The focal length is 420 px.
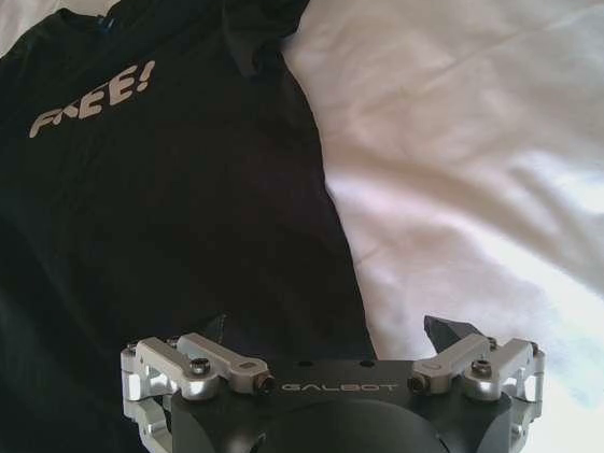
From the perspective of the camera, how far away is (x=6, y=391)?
0.313 metres

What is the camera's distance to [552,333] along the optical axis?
0.223 m

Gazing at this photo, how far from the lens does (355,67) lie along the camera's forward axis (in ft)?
1.177

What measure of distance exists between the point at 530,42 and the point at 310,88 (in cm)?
17.3

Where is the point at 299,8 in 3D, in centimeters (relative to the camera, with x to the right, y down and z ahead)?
(-0.2, -21.8, 41.7)

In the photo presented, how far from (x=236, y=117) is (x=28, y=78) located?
0.342 meters

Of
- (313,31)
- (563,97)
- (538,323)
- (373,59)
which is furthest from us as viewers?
(313,31)

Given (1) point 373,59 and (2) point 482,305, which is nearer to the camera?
(2) point 482,305

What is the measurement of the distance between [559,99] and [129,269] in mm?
325

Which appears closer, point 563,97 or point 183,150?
point 563,97

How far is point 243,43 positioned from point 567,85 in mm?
283

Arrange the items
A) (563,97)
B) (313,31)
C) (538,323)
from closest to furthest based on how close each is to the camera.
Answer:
(538,323) < (563,97) < (313,31)

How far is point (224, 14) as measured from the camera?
44.2 cm

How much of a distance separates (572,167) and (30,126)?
0.539m

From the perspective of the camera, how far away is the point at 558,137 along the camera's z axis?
0.848 ft

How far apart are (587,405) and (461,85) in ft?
0.710

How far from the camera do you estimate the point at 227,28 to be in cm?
42.9

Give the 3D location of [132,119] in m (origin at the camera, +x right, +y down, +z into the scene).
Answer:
(-0.174, -0.110, 0.434)

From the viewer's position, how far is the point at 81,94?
488mm

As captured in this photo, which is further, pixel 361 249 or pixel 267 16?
pixel 267 16

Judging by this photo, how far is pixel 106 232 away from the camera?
0.354m

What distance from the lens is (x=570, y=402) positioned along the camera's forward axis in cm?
21.4

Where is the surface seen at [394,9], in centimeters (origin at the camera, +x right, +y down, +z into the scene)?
(8.1, -19.0, 36.6)
